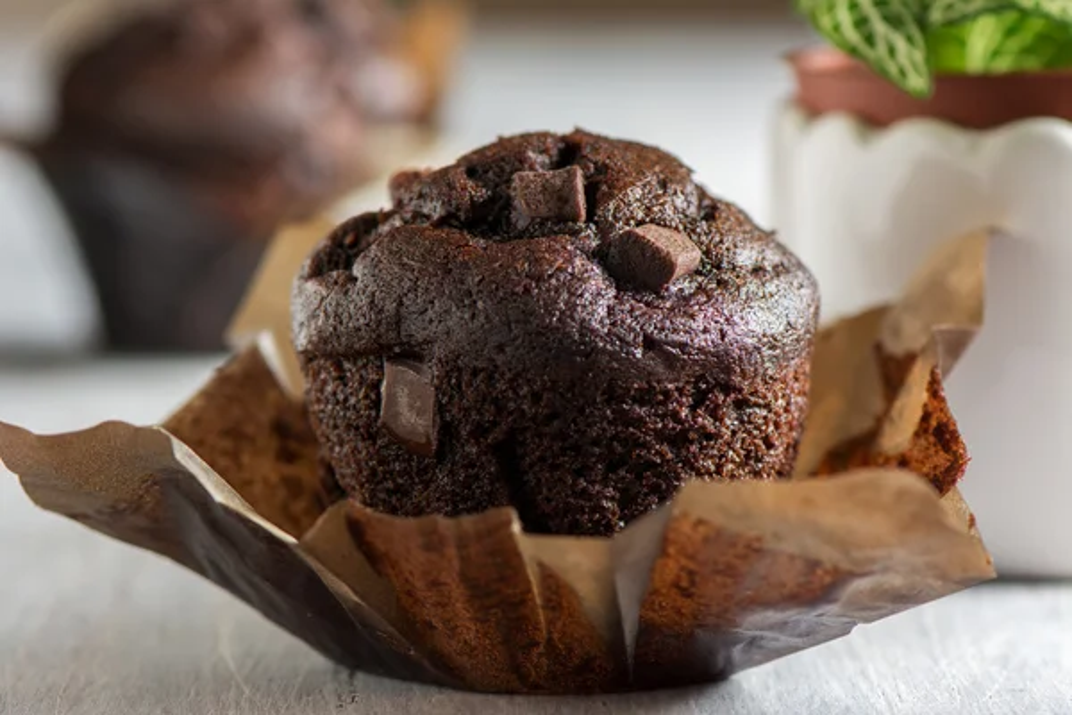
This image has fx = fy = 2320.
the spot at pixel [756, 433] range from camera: 0.333m
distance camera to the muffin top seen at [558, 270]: 0.316m
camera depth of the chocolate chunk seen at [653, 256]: 0.319m
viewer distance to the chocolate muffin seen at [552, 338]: 0.313m
